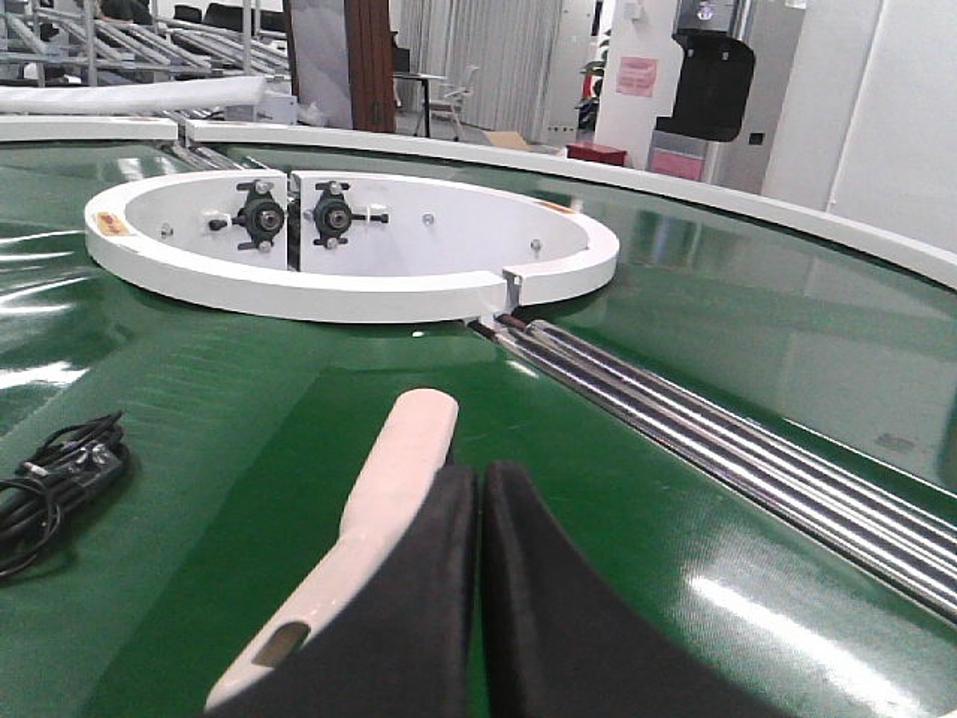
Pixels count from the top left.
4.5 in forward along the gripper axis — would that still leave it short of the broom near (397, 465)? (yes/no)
Yes.
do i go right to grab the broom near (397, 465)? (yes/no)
No.
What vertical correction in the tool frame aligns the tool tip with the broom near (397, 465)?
Down: 4.6 in.
